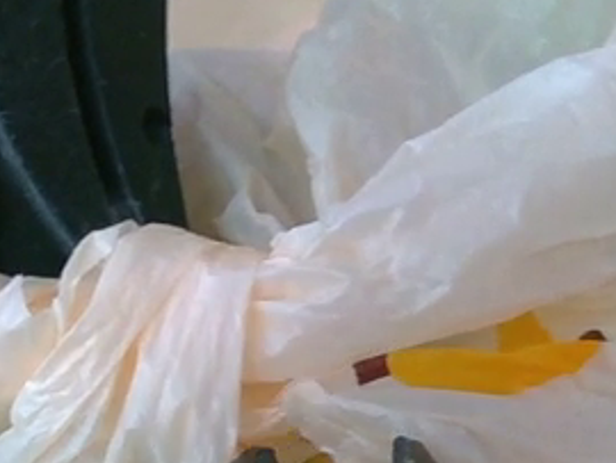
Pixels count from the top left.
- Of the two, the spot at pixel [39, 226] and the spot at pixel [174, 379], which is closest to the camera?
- The spot at pixel [174, 379] is in front.
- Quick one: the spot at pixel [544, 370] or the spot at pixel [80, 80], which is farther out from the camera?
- The spot at pixel [80, 80] is further away.
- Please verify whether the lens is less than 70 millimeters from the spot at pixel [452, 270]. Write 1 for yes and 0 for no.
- 0
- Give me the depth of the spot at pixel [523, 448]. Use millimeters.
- Somewhere near 148 millimeters.
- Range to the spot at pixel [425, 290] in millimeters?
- It's about 149 millimeters away.
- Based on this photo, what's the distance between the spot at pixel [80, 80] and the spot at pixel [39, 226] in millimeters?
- Close to 31 millimeters.
